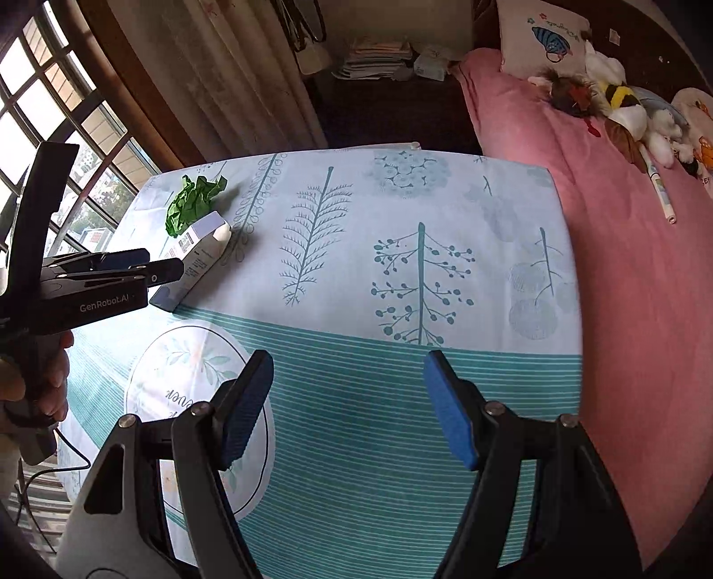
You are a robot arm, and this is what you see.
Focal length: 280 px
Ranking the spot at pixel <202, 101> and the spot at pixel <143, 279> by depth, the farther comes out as the spot at pixel <202, 101>.
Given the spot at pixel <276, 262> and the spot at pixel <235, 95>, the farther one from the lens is the spot at pixel <235, 95>.
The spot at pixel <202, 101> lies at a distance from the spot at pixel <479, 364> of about 89.8cm.
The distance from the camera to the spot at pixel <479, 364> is 16.8cm.
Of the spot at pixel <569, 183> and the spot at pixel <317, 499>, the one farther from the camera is the spot at pixel <569, 183>.
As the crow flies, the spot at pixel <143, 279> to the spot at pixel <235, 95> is 77.2cm.
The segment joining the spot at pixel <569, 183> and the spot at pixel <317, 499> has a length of 58.5cm.
